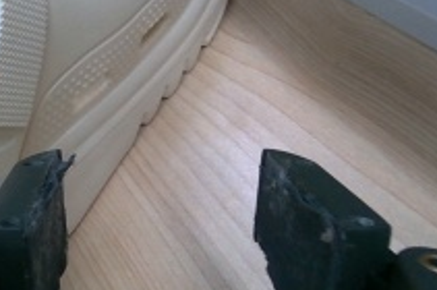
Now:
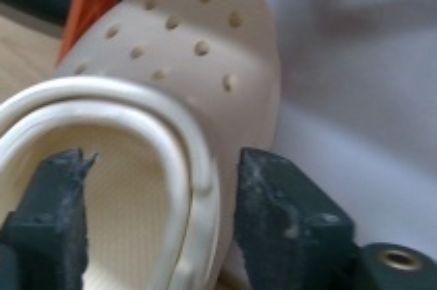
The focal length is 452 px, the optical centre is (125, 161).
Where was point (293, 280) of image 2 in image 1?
on the gripper
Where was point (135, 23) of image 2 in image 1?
out of view
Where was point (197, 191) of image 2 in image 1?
moved
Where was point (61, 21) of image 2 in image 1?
out of view
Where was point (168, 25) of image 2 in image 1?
out of view
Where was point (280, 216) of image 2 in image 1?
on the gripper
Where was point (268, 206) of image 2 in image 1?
on the gripper
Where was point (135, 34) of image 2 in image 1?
out of view
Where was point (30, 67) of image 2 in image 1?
out of view
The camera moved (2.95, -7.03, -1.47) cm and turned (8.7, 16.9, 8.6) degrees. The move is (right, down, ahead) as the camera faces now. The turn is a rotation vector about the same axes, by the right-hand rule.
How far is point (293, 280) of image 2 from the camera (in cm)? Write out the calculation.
Match in image 1: it moves with the camera, so can't triangulate
Depth by eye ≈ 7.6 cm
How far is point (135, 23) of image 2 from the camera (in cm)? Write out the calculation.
Match in image 1: out of view, so can't triangulate
Depth by eye ≈ 20.9 cm
